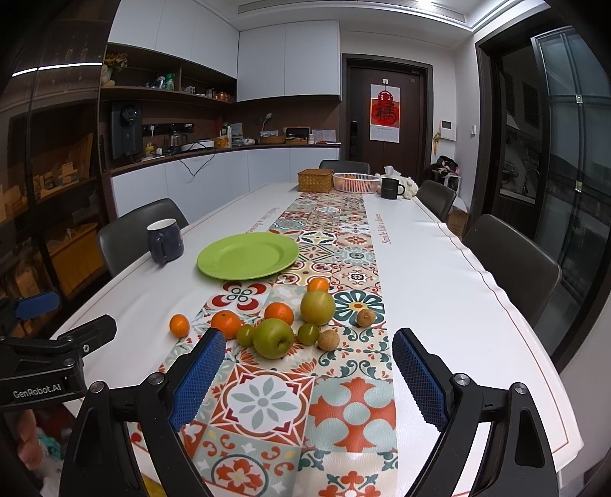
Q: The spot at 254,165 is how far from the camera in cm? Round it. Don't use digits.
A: two hundred fourteen centimetres
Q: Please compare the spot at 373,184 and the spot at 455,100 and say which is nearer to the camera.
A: the spot at 373,184
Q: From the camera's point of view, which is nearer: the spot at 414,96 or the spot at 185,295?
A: the spot at 185,295
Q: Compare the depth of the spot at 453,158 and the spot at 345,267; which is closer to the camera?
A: the spot at 345,267
